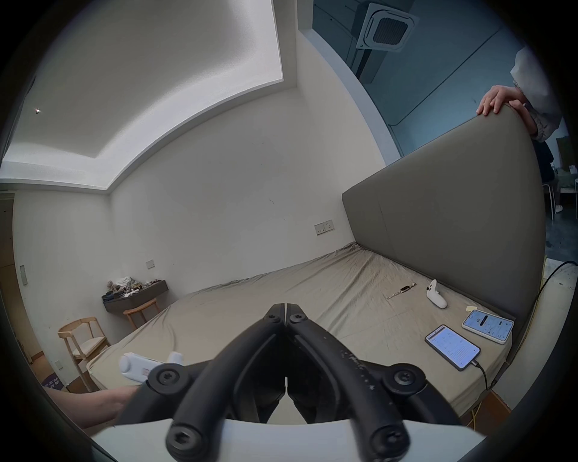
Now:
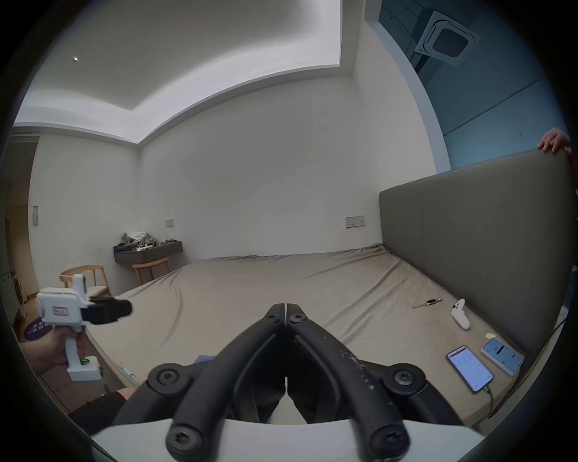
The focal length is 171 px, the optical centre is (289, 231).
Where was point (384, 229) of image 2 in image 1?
[353, 228]
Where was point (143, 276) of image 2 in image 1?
[136, 321]
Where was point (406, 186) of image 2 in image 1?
[362, 184]
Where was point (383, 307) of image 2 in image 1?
[358, 305]
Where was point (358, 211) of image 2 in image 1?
[325, 216]
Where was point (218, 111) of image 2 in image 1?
[176, 146]
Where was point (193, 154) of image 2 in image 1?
[160, 192]
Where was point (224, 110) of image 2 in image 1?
[181, 144]
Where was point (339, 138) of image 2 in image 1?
[293, 151]
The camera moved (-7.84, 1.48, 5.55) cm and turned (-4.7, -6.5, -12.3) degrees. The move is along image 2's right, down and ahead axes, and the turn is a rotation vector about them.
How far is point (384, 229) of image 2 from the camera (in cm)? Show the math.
Same point in image 1: (353, 228)
Lens distortion: too large to triangulate
Estimated depth ~ 133.1 cm
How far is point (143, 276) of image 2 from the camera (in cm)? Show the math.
Same point in image 1: (136, 321)
Lens distortion: too large to triangulate
Estimated depth ~ 161.7 cm
